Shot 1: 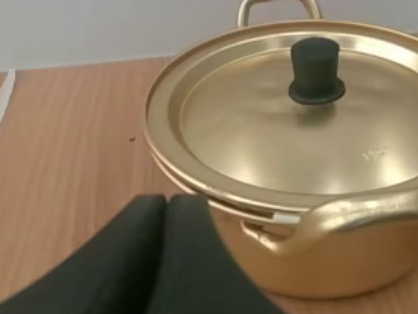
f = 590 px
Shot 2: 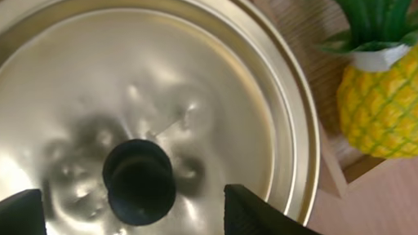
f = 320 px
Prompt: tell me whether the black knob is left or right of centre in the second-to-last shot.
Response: Right.

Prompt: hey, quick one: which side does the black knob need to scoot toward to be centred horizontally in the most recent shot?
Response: Right.

